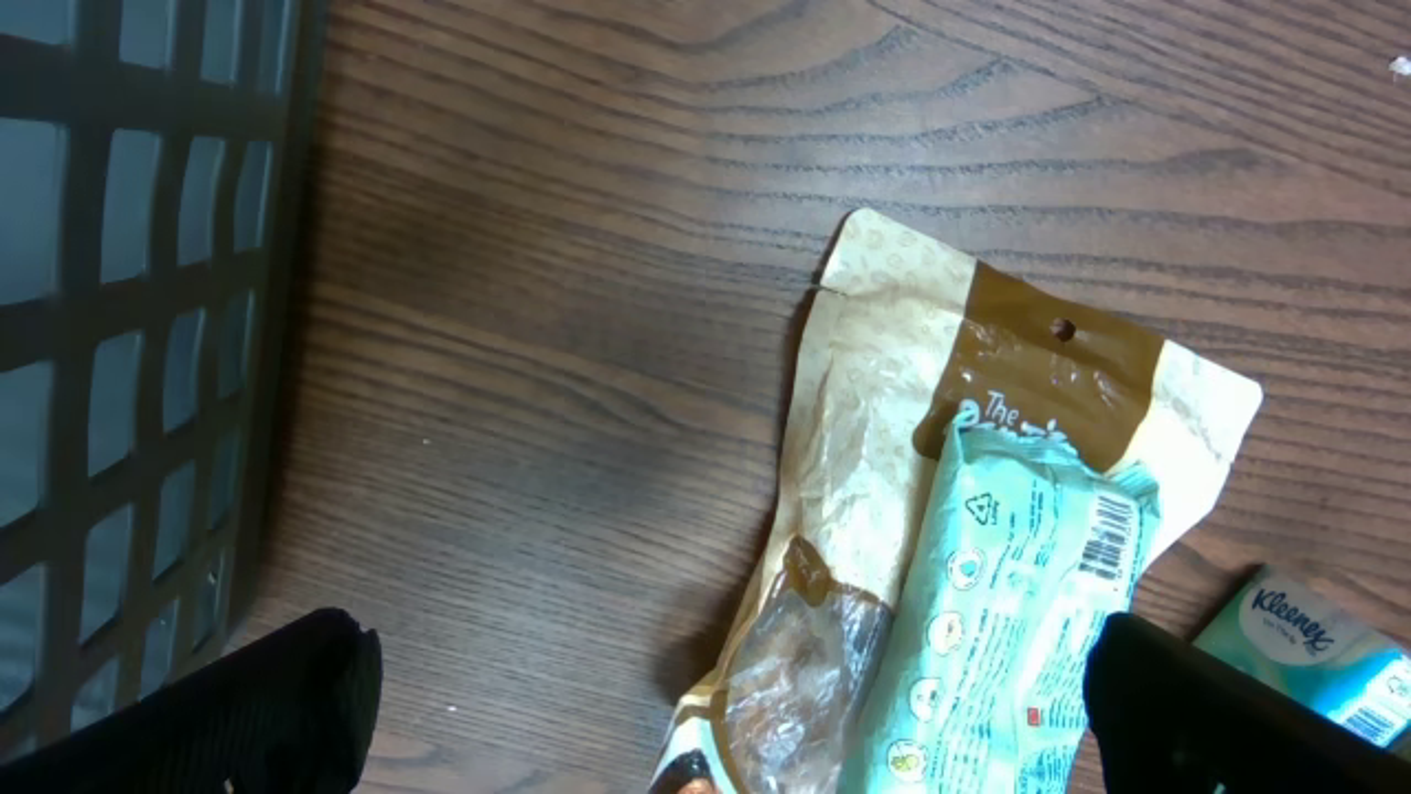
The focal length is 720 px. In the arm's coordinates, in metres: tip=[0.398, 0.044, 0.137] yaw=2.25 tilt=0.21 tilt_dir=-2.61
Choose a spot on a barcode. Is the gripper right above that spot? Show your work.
Barcode: pixel (1114, 514)
Spot straight below the gripper: (693, 392)
Offset right in the image: about 0.126 m
Offset up in the image: about -0.029 m
Image right, in the arm's axes = (cos(yaw), sin(yaw)) = (cos(2.25), sin(2.25)) = (-0.628, 0.778)
Image up, in the arm's axes = (-sin(yaw), cos(yaw)) = (-0.778, -0.628)
Move = offset right * image right + offset up * image up = 0.126 * (-0.628, 0.778) + (-0.029) * (-0.778, -0.628) = (-0.057, 0.116) m
Target = tip + move = (0.398, 0.044) + (-0.057, 0.116) = (0.341, 0.160) m
Distance to move = sqrt((-0.057)^2 + 0.116^2) = 0.129 m
Lined up (within 0.02 m)? 0.129 >= 0.02, so no
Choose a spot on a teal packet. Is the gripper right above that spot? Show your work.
Teal packet: pixel (1041, 528)
Spot straight below the gripper: (693, 392)
Offset right in the image: about 0.100 m
Offset up in the image: about -0.029 m
Image right, in the arm's axes = (cos(yaw), sin(yaw)) = (cos(2.25), sin(2.25)) = (-0.628, 0.778)
Image up, in the arm's axes = (-sin(yaw), cos(yaw)) = (-0.778, -0.628)
Move = offset right * image right + offset up * image up = 0.100 * (-0.628, 0.778) + (-0.029) * (-0.778, -0.628) = (-0.040, 0.096) m
Target = tip + move = (0.398, 0.044) + (-0.040, 0.096) = (0.358, 0.140) m
Distance to move = sqrt((-0.040)^2 + 0.096^2) = 0.104 m
Lined up (within 0.02 m)? 0.104 >= 0.02, so no
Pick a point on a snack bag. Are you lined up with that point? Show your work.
Snack bag: pixel (942, 342)
Spot straight below the gripper: (693, 392)
Offset right in the image: about 0.075 m
Offset up in the image: about 0.021 m
Image right, in the arm's axes = (cos(yaw), sin(yaw)) = (cos(2.25), sin(2.25)) = (-0.628, 0.778)
Image up, in the arm's axes = (-sin(yaw), cos(yaw)) = (-0.778, -0.628)
Move = offset right * image right + offset up * image up = 0.075 * (-0.628, 0.778) + 0.021 * (-0.778, -0.628) = (-0.063, 0.045) m
Target = tip + move = (0.398, 0.044) + (-0.063, 0.045) = (0.335, 0.089) m
Distance to move = sqrt((-0.063)^2 + 0.045^2) = 0.077 m
Lined up (within 0.02 m)? 0.077 >= 0.02, so no
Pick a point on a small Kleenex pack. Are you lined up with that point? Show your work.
Small Kleenex pack: pixel (1282, 631)
Spot straight below the gripper: (693, 392)
Offset right in the image: about 0.193 m
Offset up in the image: about -0.073 m
Image right, in the arm's axes = (cos(yaw), sin(yaw)) = (cos(2.25), sin(2.25)) = (-0.628, 0.778)
Image up, in the arm's axes = (-sin(yaw), cos(yaw)) = (-0.778, -0.628)
Move = offset right * image right + offset up * image up = 0.193 * (-0.628, 0.778) + (-0.073) * (-0.778, -0.628) = (-0.064, 0.196) m
Target = tip + move = (0.398, 0.044) + (-0.064, 0.196) = (0.334, 0.240) m
Distance to move = sqrt((-0.064)^2 + 0.196^2) = 0.206 m
Lined up (within 0.02 m)? 0.206 >= 0.02, so no
